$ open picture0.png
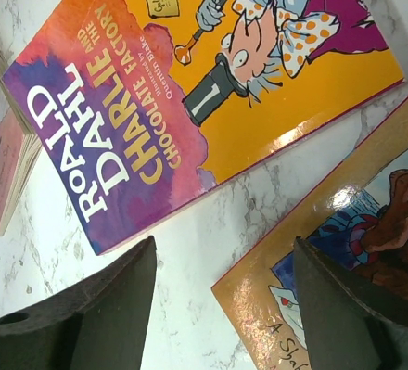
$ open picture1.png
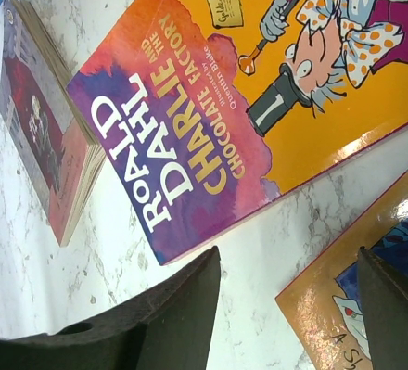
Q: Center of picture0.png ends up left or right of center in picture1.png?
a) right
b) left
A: a)
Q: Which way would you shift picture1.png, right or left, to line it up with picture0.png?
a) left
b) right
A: a)
